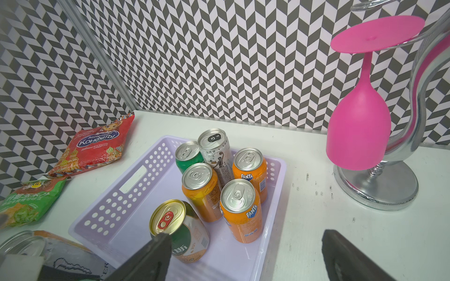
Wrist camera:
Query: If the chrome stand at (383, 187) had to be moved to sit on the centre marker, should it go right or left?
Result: left
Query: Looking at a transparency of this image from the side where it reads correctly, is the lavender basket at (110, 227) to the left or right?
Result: left
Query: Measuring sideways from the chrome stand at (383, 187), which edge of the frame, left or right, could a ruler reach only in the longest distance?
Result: left
